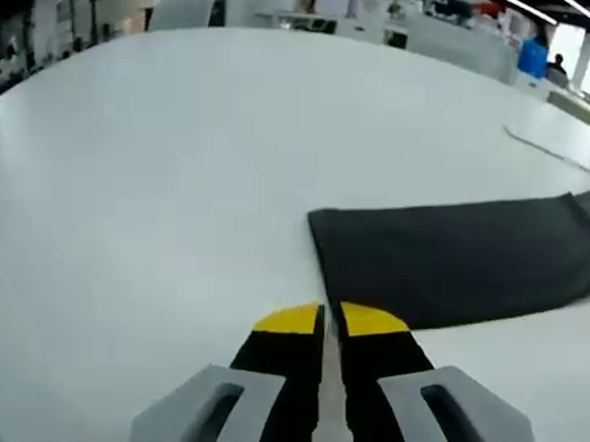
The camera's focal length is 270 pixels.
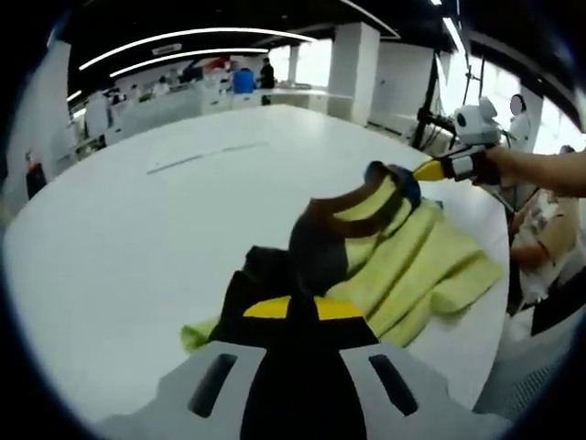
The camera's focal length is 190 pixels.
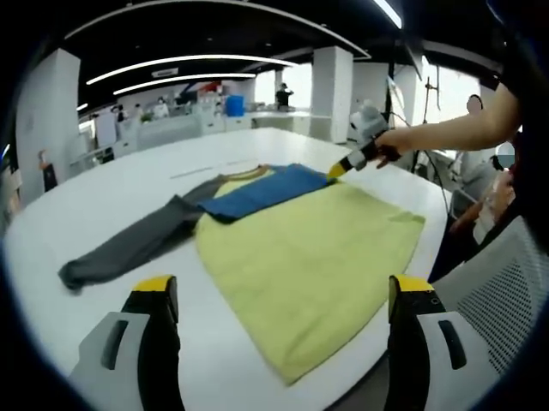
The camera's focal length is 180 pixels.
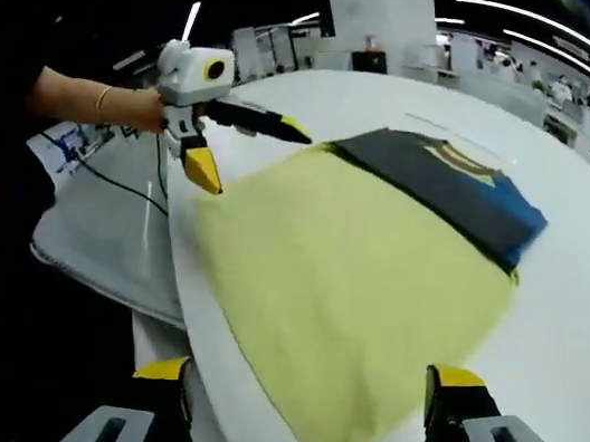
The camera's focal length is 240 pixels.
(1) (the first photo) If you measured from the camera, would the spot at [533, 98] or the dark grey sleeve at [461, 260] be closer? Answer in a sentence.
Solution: I'd say the dark grey sleeve at [461, 260].
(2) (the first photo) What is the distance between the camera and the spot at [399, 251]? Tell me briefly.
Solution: About 161 mm.
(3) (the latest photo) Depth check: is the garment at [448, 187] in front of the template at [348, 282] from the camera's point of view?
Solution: no
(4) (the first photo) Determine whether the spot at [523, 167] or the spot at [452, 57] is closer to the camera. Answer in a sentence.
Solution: The spot at [523, 167] is closer.
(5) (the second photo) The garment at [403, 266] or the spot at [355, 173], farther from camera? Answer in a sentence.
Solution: I think the spot at [355, 173].
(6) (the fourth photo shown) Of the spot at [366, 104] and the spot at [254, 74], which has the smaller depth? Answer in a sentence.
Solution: The spot at [366, 104] is the nearer one.
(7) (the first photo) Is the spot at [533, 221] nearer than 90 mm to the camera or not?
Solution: no
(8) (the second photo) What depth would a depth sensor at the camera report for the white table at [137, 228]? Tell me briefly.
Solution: 189 mm or so.
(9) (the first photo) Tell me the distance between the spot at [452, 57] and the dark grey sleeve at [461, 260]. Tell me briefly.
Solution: 985 mm or so.
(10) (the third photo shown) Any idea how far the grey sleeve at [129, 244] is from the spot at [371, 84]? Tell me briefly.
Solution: About 5506 mm.
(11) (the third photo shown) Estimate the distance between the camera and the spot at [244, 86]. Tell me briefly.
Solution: Roughly 5704 mm.
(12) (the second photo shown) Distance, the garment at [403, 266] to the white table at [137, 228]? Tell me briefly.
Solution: About 319 mm apart.
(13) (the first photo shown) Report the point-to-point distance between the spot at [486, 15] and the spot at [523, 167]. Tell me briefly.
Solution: Just about 6504 mm.
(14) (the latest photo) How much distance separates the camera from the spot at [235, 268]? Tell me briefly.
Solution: Approximately 230 mm.
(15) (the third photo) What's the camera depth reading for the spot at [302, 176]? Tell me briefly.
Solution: 442 mm or so.
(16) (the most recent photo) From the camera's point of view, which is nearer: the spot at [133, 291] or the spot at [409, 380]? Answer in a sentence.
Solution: The spot at [409, 380] is closer.
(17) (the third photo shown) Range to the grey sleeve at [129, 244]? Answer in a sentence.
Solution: The depth is 213 mm.
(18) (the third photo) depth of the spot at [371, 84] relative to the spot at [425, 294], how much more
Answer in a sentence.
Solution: I'd say 3706 mm.
